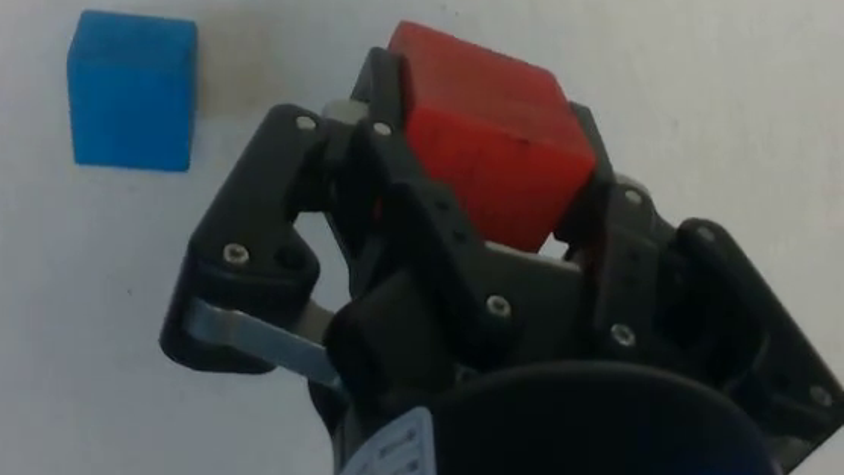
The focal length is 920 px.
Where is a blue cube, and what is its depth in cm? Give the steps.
Pixel: (134, 91)
Endpoints: (124, 168), (137, 15)
Size in the image = sqrt((137 - 124)**2 + (168 - 15)**2) = 154 px
Real size ~ 6.8 cm
Distance from the camera = focal length * real size / size in the image = 920 * 6.8 / 154 = 40.6 cm
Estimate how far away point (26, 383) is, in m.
0.547
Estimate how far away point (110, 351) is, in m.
0.536
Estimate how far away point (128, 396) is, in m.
0.559
